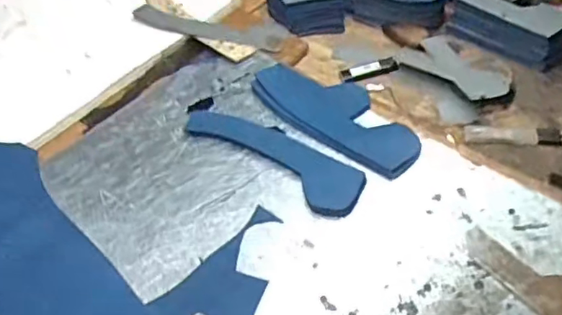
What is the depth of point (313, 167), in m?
0.662
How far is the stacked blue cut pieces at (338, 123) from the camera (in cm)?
71.0
